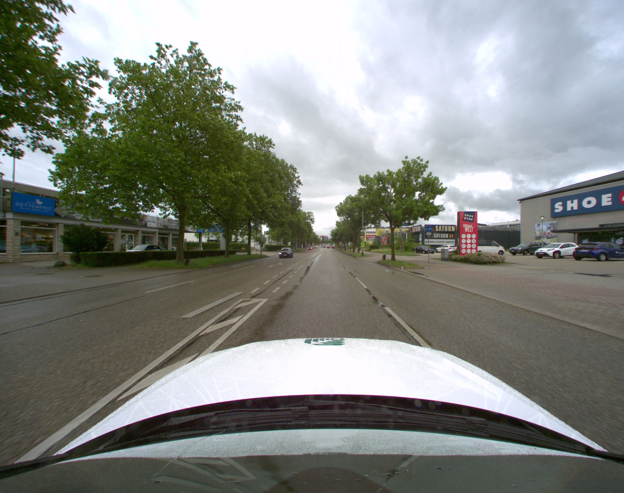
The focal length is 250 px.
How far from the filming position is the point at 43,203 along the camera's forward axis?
2126 centimetres

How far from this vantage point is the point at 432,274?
12754mm

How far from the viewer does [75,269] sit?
16.1m

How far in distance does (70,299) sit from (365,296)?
359 inches

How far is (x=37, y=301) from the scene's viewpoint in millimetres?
7945

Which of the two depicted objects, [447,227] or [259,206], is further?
[447,227]

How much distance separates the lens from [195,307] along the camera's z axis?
6.27 meters

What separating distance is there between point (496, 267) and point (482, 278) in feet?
19.3

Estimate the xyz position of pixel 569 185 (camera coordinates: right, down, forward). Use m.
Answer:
(44.93, -10.58, 40.98)

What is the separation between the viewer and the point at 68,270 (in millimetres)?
15346

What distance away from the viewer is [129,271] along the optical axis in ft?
52.4

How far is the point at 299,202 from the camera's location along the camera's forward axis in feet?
111

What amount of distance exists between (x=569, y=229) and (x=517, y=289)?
1626 inches

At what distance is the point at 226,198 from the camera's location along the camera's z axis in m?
18.4

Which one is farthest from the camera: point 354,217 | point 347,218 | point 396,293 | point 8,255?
point 347,218

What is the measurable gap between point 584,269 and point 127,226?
4062cm

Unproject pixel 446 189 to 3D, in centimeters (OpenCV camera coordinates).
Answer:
(1021, -427, 1817)

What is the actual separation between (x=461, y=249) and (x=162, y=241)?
1670 inches

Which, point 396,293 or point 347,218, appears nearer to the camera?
point 396,293

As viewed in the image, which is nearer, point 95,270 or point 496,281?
point 496,281

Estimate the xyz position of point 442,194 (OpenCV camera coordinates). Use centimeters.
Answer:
(975, -384, 1782)

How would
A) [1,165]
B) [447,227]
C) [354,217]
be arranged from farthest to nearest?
[447,227] → [354,217] → [1,165]

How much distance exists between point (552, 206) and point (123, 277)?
59.7m
